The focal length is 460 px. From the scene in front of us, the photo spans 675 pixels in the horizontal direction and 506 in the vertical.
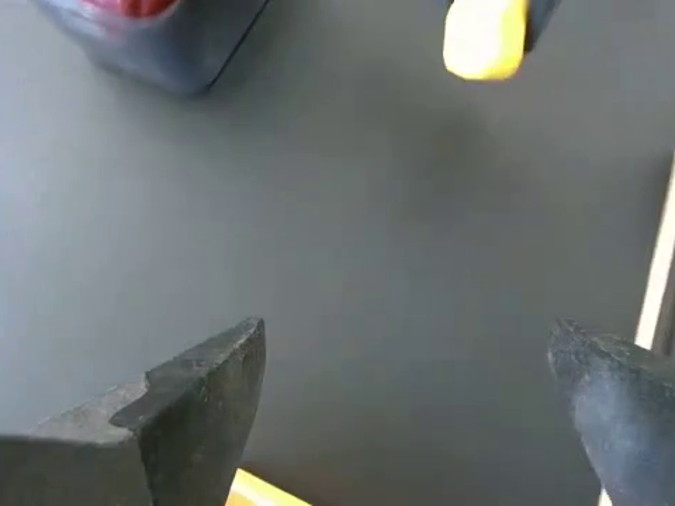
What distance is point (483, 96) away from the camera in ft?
1.195

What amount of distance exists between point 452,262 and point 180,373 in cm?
26.4

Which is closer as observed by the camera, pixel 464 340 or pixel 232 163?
pixel 464 340

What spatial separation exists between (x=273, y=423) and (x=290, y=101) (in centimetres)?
23.9

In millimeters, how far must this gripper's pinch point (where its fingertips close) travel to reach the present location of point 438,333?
205

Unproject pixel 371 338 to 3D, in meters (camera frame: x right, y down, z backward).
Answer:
(0.024, 0.057, -0.306)

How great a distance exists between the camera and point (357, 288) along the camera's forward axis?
1.036ft

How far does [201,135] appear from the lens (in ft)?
1.178

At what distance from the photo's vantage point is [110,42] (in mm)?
309

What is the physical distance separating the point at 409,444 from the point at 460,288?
0.108 metres

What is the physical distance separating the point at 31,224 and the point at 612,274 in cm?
42.2

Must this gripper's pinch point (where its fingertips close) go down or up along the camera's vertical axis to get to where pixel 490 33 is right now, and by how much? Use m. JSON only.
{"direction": "up", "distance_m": 0.140}

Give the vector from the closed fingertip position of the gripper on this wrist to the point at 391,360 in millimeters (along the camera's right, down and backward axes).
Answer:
(19, 51, -192)

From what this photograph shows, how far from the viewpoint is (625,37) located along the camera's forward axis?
373 millimetres

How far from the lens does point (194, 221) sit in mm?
338

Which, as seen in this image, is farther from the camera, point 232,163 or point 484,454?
point 232,163

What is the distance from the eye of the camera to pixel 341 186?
0.340 m

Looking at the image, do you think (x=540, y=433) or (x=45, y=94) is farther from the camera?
(x=45, y=94)

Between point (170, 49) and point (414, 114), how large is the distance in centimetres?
18.1

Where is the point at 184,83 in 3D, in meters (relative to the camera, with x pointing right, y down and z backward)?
(-0.114, -0.127, -0.350)

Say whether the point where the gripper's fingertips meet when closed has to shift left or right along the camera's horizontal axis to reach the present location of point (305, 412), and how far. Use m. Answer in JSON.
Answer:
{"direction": "left", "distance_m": 0.038}

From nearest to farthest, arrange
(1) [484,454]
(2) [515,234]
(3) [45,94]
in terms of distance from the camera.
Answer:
1. (1) [484,454]
2. (2) [515,234]
3. (3) [45,94]

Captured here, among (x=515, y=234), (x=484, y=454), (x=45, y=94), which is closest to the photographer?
(x=484, y=454)

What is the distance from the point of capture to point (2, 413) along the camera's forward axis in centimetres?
30.9

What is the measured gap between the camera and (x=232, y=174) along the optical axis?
0.347 metres

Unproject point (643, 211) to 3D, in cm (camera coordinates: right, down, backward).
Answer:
(22.7, -3.1, -32.2)

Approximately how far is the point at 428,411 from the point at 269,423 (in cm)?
10.3
